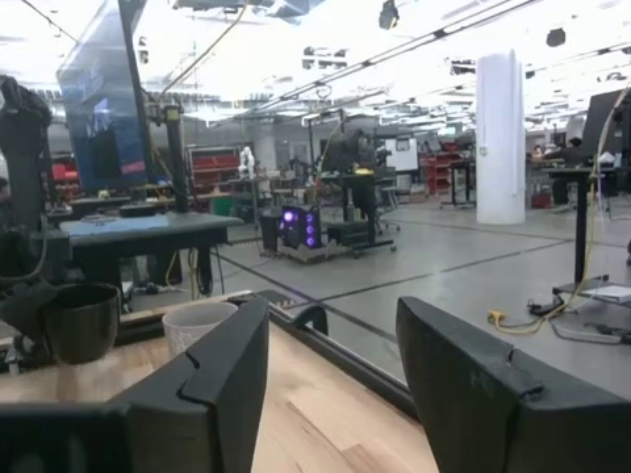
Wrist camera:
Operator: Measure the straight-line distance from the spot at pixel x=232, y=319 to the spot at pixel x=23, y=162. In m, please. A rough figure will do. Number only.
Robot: 0.70
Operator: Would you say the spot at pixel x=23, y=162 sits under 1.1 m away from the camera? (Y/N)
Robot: Y.
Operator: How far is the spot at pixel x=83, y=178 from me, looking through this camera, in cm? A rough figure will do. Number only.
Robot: 133
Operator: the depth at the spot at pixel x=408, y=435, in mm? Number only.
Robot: 445
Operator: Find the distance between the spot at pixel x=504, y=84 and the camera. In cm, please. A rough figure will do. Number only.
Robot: 504
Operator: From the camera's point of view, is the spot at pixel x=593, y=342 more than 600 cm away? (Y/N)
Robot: N.
